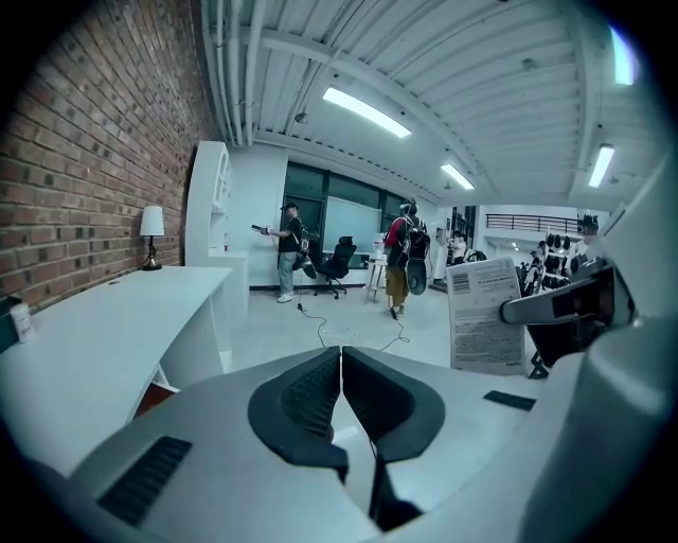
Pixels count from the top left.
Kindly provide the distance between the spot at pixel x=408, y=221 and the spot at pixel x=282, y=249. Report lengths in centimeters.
191 centimeters
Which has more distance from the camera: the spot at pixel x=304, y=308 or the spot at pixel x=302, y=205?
the spot at pixel x=302, y=205
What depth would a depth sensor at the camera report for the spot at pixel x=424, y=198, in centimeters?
454 centimeters
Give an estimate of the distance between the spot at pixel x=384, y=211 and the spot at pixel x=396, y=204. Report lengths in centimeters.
60 centimeters
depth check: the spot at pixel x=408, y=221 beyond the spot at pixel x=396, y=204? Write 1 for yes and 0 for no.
0
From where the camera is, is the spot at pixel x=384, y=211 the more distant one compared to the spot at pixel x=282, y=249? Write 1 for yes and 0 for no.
1
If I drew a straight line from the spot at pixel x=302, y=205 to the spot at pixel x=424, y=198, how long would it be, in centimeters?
379 centimeters
